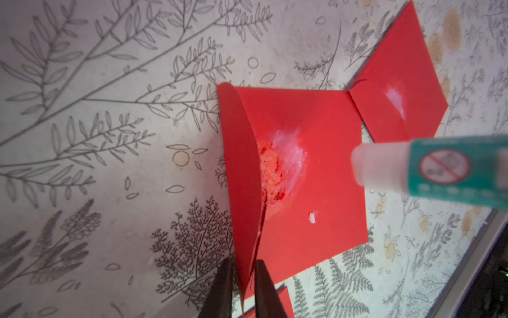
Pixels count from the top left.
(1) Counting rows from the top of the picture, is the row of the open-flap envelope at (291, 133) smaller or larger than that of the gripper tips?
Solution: smaller
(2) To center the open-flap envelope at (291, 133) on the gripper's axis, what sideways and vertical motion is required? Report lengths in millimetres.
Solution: 26 mm right, 56 mm up
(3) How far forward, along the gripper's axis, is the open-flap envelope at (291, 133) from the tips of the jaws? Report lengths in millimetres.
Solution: 40 mm
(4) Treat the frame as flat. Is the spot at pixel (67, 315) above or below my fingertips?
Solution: below
